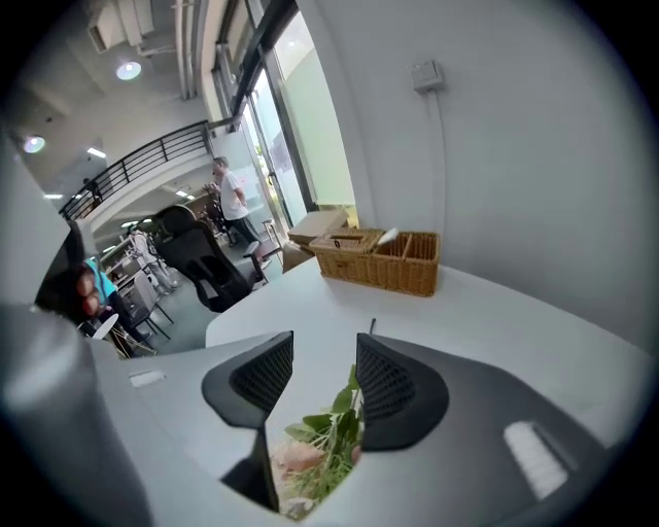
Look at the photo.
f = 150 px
distant one of the basket @ <381, 258>, the person @ <231, 196>	The person.
viewer distance to the point at <312, 117>	39.5 inches.
lens-to-point at <300, 149> distance	52.0 inches.
the point at <307, 283> z distance from camera	17.6 inches.
